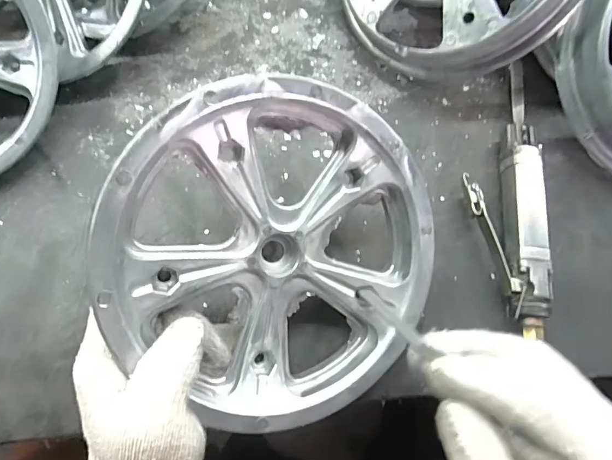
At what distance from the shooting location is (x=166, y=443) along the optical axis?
215 millimetres

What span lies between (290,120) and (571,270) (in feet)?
0.83

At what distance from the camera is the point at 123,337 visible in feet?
0.76

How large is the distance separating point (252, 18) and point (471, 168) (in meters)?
0.25

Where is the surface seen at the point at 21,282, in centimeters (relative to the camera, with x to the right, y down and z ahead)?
(-22.2, 4.1, 33.2)

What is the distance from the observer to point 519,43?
0.32 meters

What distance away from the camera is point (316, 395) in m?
0.28

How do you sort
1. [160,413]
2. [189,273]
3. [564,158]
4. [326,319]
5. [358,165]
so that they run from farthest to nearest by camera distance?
[564,158] → [326,319] → [358,165] → [189,273] → [160,413]

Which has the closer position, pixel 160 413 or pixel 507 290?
pixel 160 413

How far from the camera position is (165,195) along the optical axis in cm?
35.3

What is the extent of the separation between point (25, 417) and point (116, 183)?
0.20 m

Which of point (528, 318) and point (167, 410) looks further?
point (528, 318)

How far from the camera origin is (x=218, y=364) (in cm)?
26.5

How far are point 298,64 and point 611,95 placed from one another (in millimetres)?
254

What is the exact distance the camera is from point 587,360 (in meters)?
0.32

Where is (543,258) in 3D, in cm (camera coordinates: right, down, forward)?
(17.7, 2.1, 31.2)

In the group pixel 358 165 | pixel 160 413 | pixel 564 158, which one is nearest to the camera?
pixel 160 413

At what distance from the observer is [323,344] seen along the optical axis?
0.32 metres

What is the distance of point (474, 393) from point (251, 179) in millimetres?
173

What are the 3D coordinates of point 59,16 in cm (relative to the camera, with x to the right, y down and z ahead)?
(-21.3, -18.5, 36.6)

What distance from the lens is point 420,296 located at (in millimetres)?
303

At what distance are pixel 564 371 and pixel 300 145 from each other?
0.25m

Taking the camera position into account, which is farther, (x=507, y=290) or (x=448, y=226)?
(x=448, y=226)
